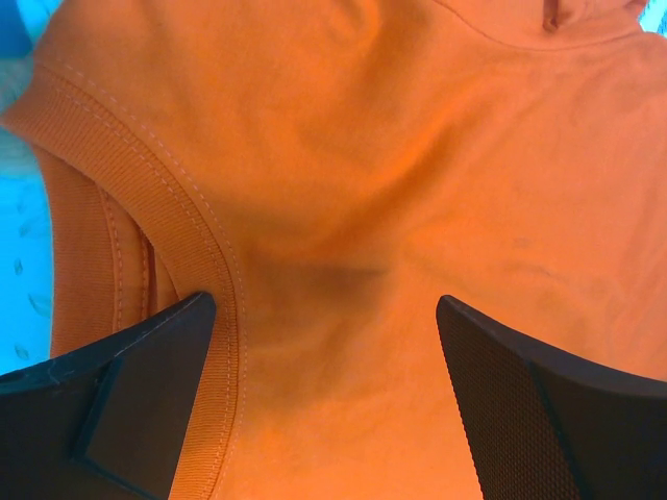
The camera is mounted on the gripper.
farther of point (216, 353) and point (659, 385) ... point (216, 353)
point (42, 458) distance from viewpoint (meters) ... 0.063
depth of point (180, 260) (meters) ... 0.137
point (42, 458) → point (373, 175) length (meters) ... 0.130
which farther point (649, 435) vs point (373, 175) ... point (373, 175)
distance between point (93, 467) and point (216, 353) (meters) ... 0.074
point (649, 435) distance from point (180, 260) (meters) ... 0.126
